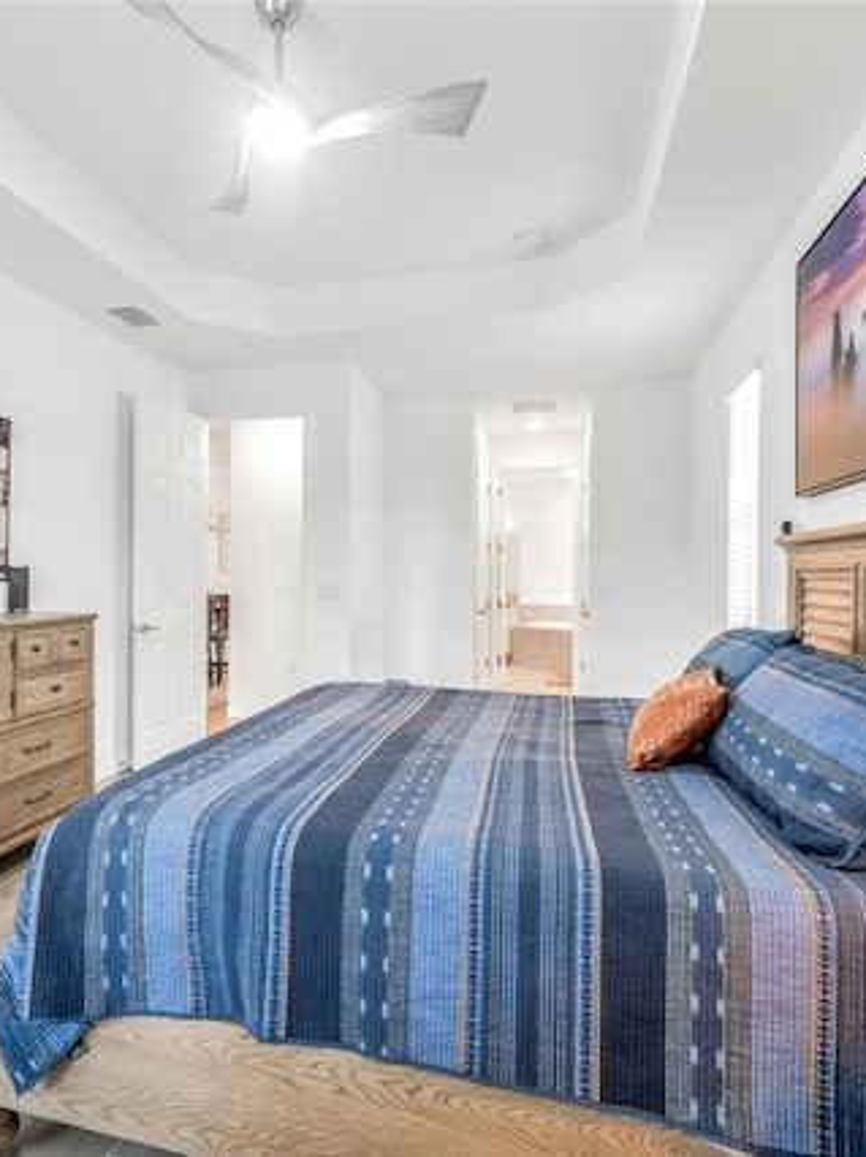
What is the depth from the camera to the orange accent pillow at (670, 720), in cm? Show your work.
Edge pixels: (625, 755), (727, 689)
True size across the view ≈ 32.6 cm
Size in pixels = √((727 − 625)² + (755 − 689)²) = 121 px
Focal length ≈ 680 px
Distance from the camera = focal length × true size ÷ size in pixels = 680 × 32.6 ÷ 121 = 183.2 cm
